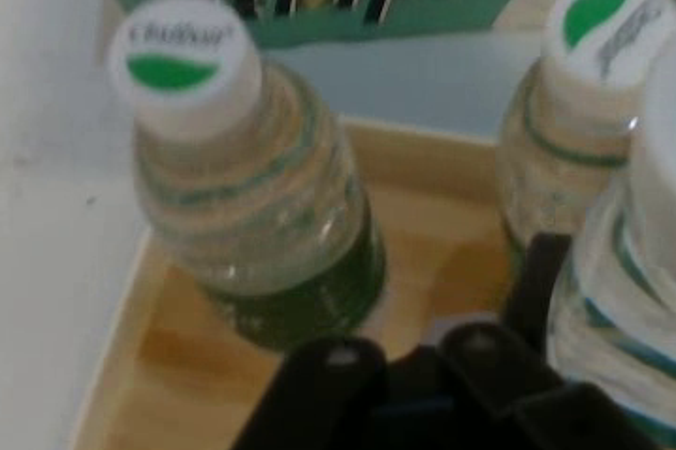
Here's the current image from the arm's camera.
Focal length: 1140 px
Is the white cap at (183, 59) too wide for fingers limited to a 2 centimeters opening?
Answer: yes
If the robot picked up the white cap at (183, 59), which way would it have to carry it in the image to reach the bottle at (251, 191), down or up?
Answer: down
